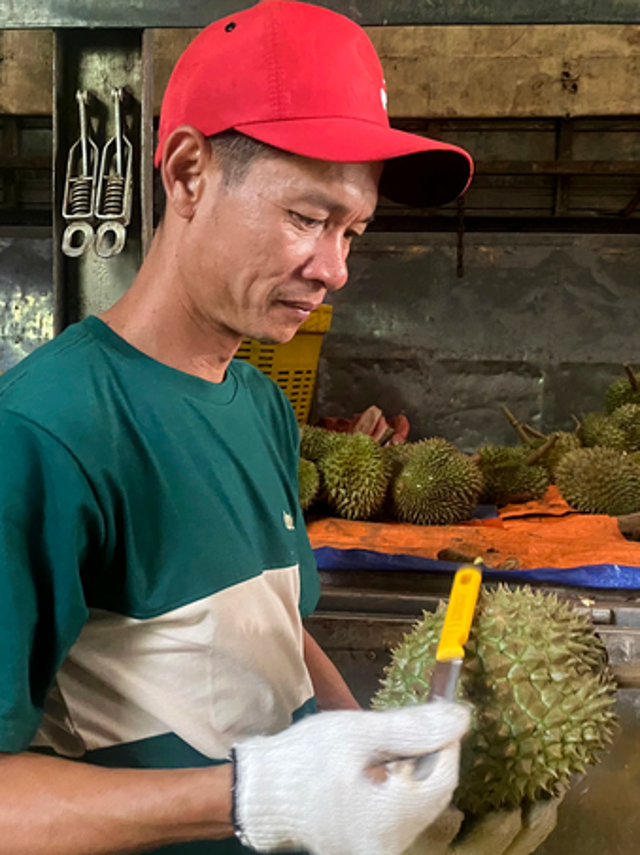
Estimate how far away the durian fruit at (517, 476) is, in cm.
344.7
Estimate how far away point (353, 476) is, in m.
3.10
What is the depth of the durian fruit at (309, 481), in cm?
299.4
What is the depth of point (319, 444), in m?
3.24
